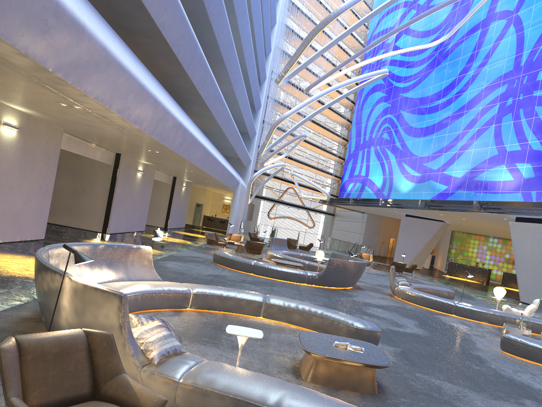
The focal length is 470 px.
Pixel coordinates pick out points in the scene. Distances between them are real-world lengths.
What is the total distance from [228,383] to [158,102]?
887 cm

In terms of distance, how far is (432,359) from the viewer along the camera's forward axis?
8.03 m

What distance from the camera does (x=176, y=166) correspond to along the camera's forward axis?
71.2 feet

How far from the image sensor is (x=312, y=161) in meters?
57.5

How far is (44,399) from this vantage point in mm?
3232

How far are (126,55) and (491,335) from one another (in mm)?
10683

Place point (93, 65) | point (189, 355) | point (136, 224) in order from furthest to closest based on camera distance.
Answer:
point (136, 224) > point (93, 65) > point (189, 355)

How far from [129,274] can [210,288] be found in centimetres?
147

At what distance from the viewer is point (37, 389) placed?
3.21 metres

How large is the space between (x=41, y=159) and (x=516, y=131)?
904 inches

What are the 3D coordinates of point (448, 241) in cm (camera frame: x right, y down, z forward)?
(1551, 191, 4110)

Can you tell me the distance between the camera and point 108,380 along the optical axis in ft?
11.7

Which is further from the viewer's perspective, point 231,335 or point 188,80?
point 188,80

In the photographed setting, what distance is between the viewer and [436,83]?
32.8m

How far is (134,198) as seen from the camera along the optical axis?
22502mm

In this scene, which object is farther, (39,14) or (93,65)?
(93,65)

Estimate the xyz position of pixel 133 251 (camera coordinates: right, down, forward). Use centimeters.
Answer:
(-241, 56, 819)

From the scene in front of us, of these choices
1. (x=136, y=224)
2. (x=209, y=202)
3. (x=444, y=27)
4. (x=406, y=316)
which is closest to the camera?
(x=406, y=316)

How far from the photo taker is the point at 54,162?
1418cm

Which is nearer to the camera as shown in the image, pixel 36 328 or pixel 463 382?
pixel 36 328

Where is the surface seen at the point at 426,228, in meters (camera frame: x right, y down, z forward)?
(11.95, 0.70, 36.10)

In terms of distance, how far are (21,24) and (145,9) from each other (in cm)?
728

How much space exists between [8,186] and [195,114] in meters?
14.8
